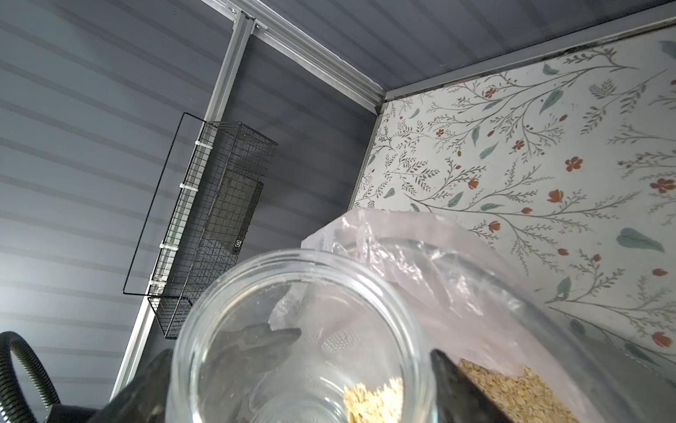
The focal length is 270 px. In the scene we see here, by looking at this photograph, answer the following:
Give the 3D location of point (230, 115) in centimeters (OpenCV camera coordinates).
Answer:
(-23.8, -19.6, 57.7)

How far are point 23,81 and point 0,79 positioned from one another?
2.9 centimetres

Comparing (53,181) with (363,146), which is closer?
(53,181)

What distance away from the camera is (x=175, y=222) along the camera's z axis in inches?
21.18

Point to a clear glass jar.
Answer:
[306,308]

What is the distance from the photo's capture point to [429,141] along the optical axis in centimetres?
56.0

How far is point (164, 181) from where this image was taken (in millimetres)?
525

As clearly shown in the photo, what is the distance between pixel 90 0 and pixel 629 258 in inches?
32.70

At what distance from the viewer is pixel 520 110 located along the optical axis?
43.8 cm

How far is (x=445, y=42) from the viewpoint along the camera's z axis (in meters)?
0.503

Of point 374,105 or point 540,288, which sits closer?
point 540,288

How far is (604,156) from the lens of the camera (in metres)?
0.348

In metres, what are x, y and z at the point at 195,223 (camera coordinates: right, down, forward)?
(-0.311, 0.023, 0.562)

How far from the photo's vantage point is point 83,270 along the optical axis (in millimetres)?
474

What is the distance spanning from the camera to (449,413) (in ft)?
0.262

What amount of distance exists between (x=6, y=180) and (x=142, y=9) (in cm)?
37.3

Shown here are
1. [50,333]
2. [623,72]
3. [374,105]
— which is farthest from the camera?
[374,105]

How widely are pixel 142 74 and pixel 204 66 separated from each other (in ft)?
0.383
